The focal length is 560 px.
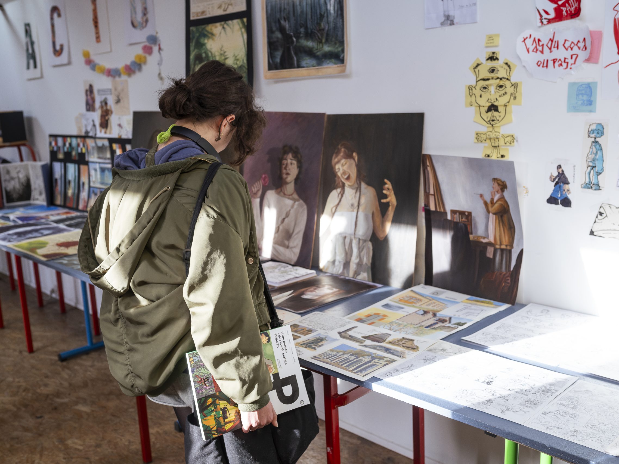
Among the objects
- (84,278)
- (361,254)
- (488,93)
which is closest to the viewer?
(488,93)

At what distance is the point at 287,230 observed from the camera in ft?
8.42

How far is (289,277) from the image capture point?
2.37 m

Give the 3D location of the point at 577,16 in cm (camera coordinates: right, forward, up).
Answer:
(79, 162, 63)

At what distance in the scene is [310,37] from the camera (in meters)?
2.33

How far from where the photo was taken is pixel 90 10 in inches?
144

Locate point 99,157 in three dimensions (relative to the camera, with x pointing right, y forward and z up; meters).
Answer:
(-1.44, 3.84, 0.51)

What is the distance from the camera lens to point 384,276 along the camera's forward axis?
2213mm

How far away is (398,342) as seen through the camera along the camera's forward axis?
1.66 metres

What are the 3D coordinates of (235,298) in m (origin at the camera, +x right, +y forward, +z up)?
(-0.16, 1.19, -0.14)

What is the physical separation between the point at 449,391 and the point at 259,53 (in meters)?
1.87

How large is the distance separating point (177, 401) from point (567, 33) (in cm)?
152

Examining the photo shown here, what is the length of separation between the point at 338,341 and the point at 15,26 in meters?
4.20

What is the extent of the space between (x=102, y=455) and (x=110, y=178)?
1.92m

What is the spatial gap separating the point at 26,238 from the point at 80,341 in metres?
0.83

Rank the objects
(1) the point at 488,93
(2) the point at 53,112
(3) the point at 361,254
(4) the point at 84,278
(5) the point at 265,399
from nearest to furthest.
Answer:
(5) the point at 265,399, (1) the point at 488,93, (3) the point at 361,254, (4) the point at 84,278, (2) the point at 53,112

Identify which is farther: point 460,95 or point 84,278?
point 84,278

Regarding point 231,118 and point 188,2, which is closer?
point 231,118

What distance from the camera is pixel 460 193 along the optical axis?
1.97 meters

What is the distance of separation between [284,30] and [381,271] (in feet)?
3.73

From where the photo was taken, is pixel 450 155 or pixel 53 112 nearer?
pixel 450 155

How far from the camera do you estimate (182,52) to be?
301cm

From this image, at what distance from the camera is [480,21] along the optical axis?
5.99 feet
